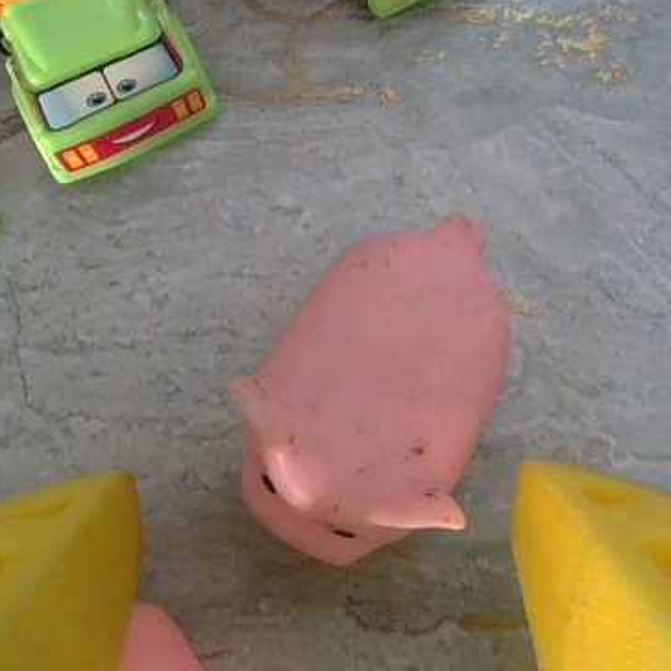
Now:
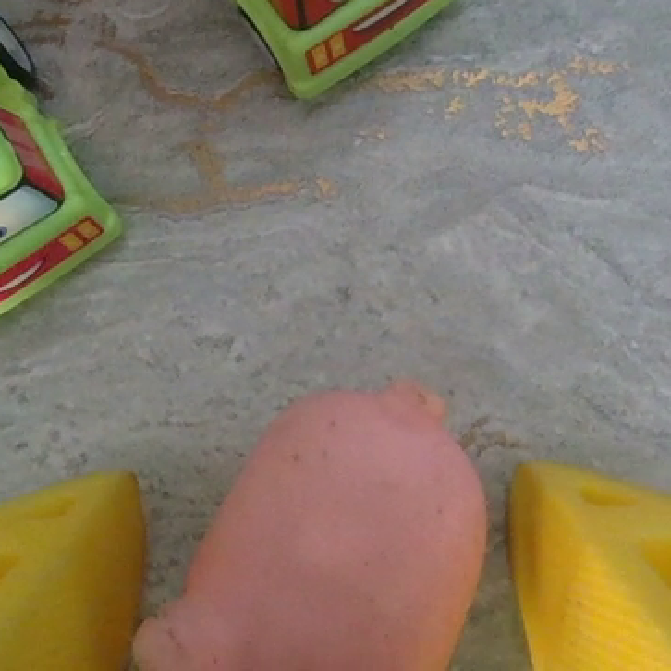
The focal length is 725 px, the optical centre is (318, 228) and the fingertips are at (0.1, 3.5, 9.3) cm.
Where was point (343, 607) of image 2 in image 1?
[395, 377]
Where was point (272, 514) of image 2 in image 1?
[342, 306]
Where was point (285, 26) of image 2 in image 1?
out of view
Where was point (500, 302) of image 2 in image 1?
[529, 197]
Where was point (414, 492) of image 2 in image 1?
[459, 294]
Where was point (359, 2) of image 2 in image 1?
out of view
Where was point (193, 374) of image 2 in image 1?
[265, 235]
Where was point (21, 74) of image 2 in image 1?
out of view
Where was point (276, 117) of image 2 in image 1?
[353, 34]
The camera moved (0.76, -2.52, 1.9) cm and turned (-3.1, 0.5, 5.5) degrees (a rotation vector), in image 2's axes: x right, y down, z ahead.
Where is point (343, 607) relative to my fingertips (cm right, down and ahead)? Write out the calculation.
Same point in image 1: (395, 377)
Lens distortion: small
Corrected for the turn = (395, 377) rotated by (3.1, -0.5, -5.5) degrees = (400, 329)
Disparity in y = 329 - 607 = -278 px
Pixels from centre = 329 - 228 = 101 px
Depth = (focal length * move down - pixels from centre * move ahead) / disparity = (725 * (-2.52) - 101 * 1.9) / (-278) = (-1827 - 191.9) / (-278) = -2018.9 / (-278) = 7.3 cm
Right of the camera = (x - centre x) * depth / focal length = (343 - 318) * 7.3 / 725 = 0.3 cm
Down from the camera = (y - centre y) * depth / focal length = (607 - 228) * 7.3 / 725 = 3.8 cm
From the fingertips = (right, down, depth) - fingertips = (0.3, 3.8, 7.3) - (0.1, 3.5, 9.3) = (0.2, 0.3, -2.0) cm
Would closing now pinch that exact spot? yes
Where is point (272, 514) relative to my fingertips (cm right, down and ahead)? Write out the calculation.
Same point in image 1: (342, 306)
Lens distortion: small
Corrected for the turn = (342, 306) rotated by (3.1, -0.5, -5.5) degrees = (341, 264)
Disparity in y = 264 - 514 = -250 px
Pixels from centre = 264 - 228 = 36 px
Depth = (focal length * move down - pixels from centre * move ahead) / disparity = (725 * (-2.52) - 36 * 1.9) / (-250) = (-1827 - 68.4) / (-250) = -1895.4 / (-250) = 7.6 cm
Right of the camera = (x - centre x) * depth / focal length = (272 - 318) * 7.6 / 725 = -0.5 cm
Down from the camera = (y - centre y) * depth / focal length = (514 - 228) * 7.6 / 725 = 3.0 cm
From the fingertips = (right, down, depth) - fingertips = (-0.5, 3.0, 7.6) - (0.1, 3.5, 9.3) = (-0.6, -0.5, -1.7) cm
Would closing now pinch that exact spot? maybe
